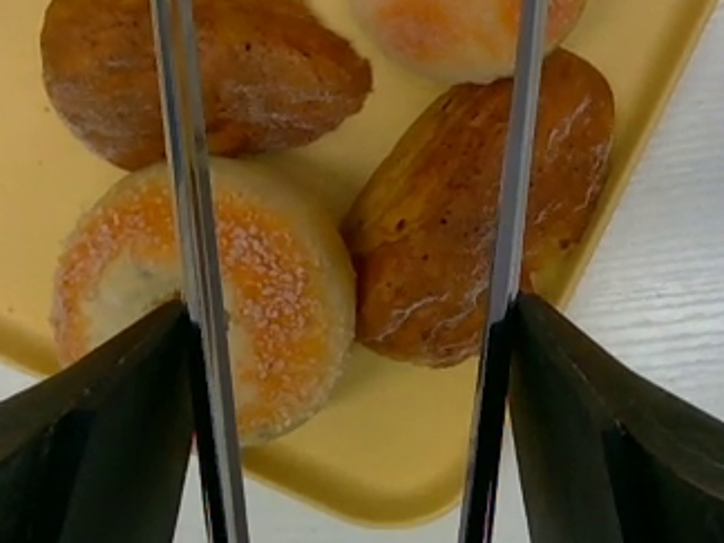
Tell me the distance from the camera to the surface at 155,293. Report lengths in m. Round it.
roughly 0.25 meters
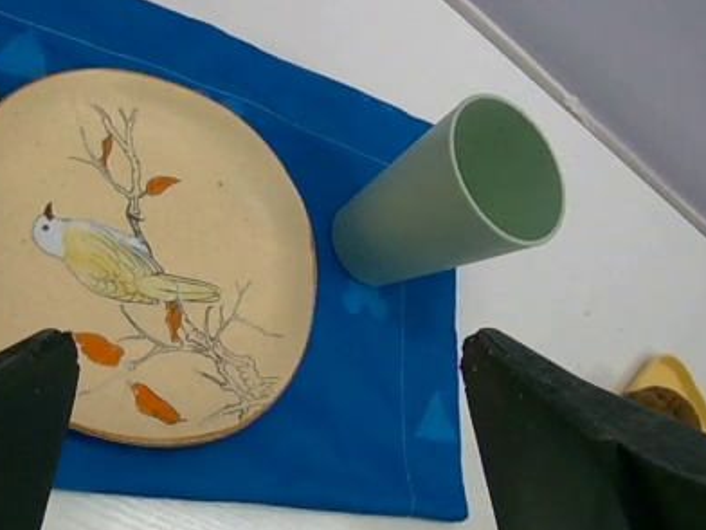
Tell me the distance from the camera to the surface at 620,191. Report lengths in m. Round it.
roughly 0.70 meters
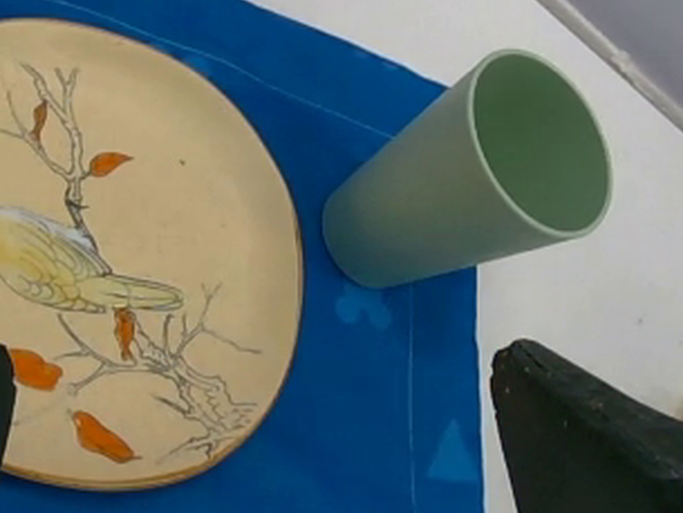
Tell me the distance from the camera to the surface at 30,303. Report lengths in m. Round it.
roughly 0.35 meters
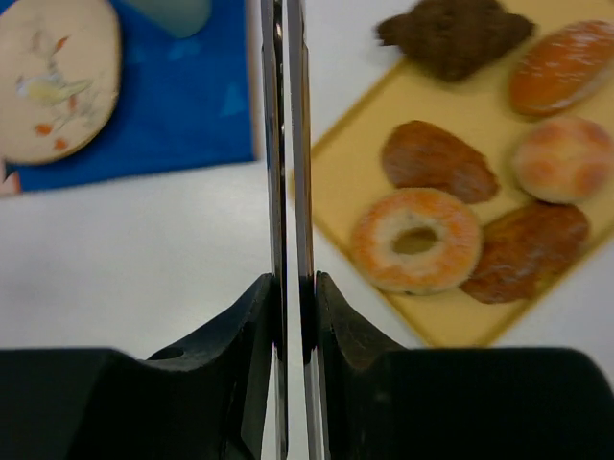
Tell me the distance from the camera to the surface at 481,283. Report lengths in m. Round it.
roughly 0.28 meters
